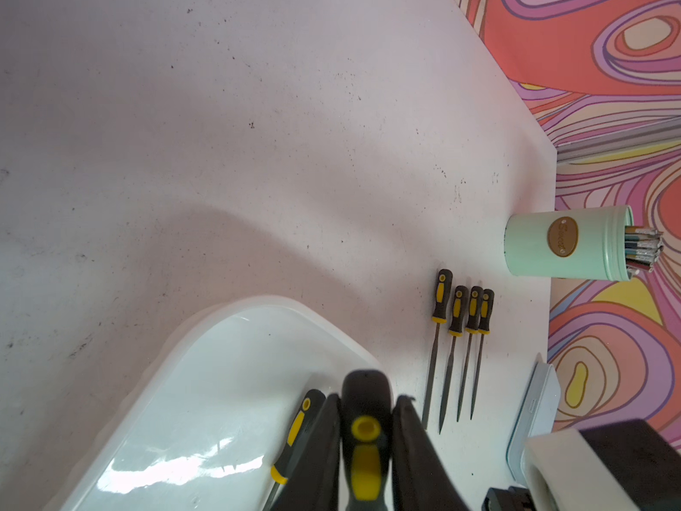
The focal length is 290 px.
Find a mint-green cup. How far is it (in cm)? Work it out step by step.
Location: (560, 244)
Edges: (566, 277), (569, 210)
Apparent span = √((569 − 566)² + (277 − 210)²) = 67 px
True span ≈ 9.7 cm
Depth = focal length × true span ÷ apparent span = 290 × 9.7 ÷ 67 = 42.0 cm
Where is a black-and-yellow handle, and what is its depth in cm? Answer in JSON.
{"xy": [446, 276], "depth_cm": 35.4}
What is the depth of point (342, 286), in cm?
26.5
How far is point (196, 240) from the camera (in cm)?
18.8
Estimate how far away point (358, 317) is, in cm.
27.8
